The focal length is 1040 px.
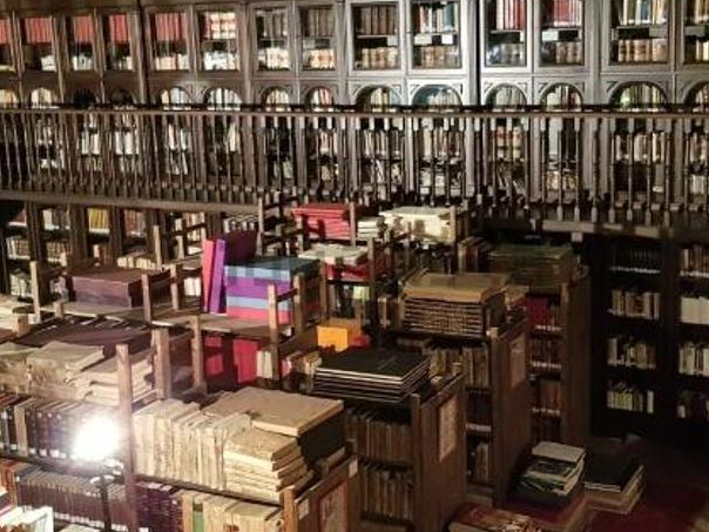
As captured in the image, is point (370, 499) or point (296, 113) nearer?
point (370, 499)

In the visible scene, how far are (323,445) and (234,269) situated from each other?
65.2 inches

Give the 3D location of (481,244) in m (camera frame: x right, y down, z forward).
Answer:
(0.88, -0.15, 7.22)

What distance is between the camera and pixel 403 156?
8.75 meters

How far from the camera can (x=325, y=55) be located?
32.0 ft

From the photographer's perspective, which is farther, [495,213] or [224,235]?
[495,213]

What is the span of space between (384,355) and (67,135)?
622 cm

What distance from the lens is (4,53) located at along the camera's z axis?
455 inches

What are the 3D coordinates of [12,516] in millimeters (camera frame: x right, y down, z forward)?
(-1362, 994, 4230)

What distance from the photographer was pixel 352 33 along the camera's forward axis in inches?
375

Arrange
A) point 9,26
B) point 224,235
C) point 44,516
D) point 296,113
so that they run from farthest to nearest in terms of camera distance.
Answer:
point 9,26
point 296,113
point 224,235
point 44,516

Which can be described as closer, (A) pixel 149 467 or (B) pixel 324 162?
(A) pixel 149 467

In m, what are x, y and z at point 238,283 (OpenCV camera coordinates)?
(-0.62, 0.09, 5.64)

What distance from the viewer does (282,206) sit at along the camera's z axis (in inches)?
291

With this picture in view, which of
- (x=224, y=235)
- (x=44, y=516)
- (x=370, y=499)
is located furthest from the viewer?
(x=224, y=235)

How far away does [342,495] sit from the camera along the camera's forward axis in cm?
439

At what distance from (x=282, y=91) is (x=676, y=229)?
4.19 meters

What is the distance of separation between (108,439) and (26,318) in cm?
131

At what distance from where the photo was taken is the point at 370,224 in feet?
23.6

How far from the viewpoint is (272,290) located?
17.0 feet

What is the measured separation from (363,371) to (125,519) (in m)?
1.24

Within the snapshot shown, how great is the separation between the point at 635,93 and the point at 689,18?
2.51 ft

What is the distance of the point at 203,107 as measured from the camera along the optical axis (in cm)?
958
